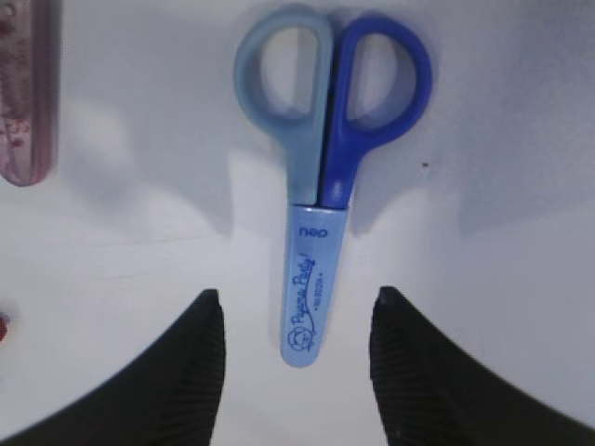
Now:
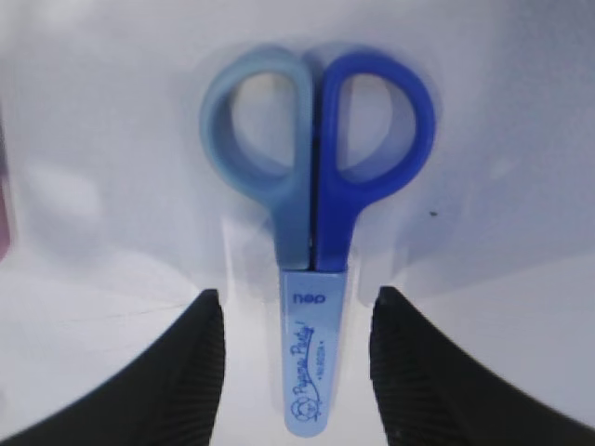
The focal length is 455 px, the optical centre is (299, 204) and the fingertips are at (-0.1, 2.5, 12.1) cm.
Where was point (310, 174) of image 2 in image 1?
[324, 119]
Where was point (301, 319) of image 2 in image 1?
[305, 251]
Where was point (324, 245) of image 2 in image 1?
[330, 185]
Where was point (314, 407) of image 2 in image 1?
[309, 337]
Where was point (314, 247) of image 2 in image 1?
[321, 186]
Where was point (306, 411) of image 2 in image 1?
[301, 340]
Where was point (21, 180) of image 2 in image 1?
[68, 122]
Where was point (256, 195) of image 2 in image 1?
[275, 134]
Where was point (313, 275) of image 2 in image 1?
[318, 211]
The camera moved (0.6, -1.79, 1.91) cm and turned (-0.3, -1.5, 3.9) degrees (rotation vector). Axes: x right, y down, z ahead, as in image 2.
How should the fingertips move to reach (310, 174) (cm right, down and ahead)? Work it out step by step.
Match in image 1: (324, 119)
Lens distortion: small
Without the rotation = (324, 119) rotated by (0.3, 1.5, -3.9) degrees = (330, 114)
Disparity in y = 114 - 174 = -60 px
Pixels from centre = 114 - 204 = -90 px
Depth = (focal length · move down - pixels from centre · move ahead) / disparity = (455 · (-1.79) - (-90) · 1.91) / (-60) = (-814.45 - (-171.9)) / (-60) = -642.55 / (-60) = 10.7 cm
Right of the camera = (x - centre x) · depth / focal length = (310 - 299) · 10.7 / 455 = 0.3 cm
Down from the camera = (y - centre y) · depth / focal length = (174 - 204) · 10.7 / 455 = -0.7 cm
Offset = (right, down, depth) - fingertips = (0.3, -0.7, 10.7) - (-0.1, 2.5, 12.1) = (0.4, -3.2, -1.4) cm
If I closed now, would that point be between the fingertips? no
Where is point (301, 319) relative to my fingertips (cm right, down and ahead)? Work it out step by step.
Match in image 1: (305, 251)
Lens distortion: small
Without the rotation = (305, 251) rotated by (0.3, 1.5, -3.9) degrees = (320, 248)
Disparity in y = 248 - 319 = -71 px
Pixels from centre = 248 - 204 = 44 px
Depth = (focal length · move down - pixels from centre · move ahead) / disparity = (455 · (-1.79) - 44 · 1.91) / (-71) = (-814.45 - 84.04) / (-71) = -898.49 / (-71) = 12.7 cm
Right of the camera = (x - centre x) · depth / focal length = (301 - 299) · 12.7 / 455 = 0.1 cm
Down from the camera = (y - centre y) · depth / focal length = (319 - 204) · 12.7 / 455 = 3.2 cm
Offset = (right, down, depth) - fingertips = (0.1, 3.2, 12.7) - (-0.1, 2.5, 12.1) = (0.2, 0.7, 0.6) cm
If I closed now, would that point be between the fingertips? yes
